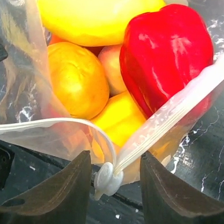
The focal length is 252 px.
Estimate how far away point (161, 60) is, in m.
0.172
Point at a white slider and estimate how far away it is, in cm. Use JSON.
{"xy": [109, 179], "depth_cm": 14.1}
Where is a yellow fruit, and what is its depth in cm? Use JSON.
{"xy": [97, 9], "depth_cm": 20.5}
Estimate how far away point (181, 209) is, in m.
0.065
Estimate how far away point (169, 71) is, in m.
0.171
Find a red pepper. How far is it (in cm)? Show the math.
Position in the image: (167, 53)
Edges: (124, 82), (200, 17)
Apparent span = √((200 - 124)² + (82 - 17)²) = 100 px
True span ≈ 7.5 cm
Depth = focal length · true span / apparent span = 252 · 7.5 / 100 = 18.9 cm
